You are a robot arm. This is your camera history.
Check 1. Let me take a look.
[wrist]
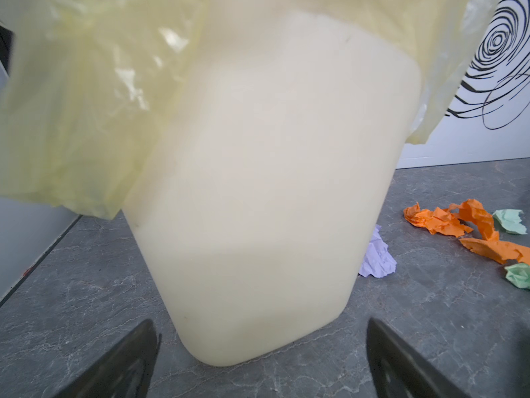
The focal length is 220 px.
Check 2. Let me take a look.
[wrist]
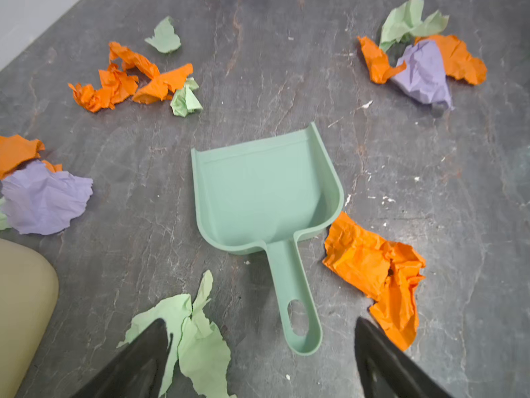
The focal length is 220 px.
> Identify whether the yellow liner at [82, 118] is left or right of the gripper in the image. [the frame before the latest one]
Left
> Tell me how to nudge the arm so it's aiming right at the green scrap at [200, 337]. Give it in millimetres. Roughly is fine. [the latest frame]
Left: 51 mm; down: 97 mm
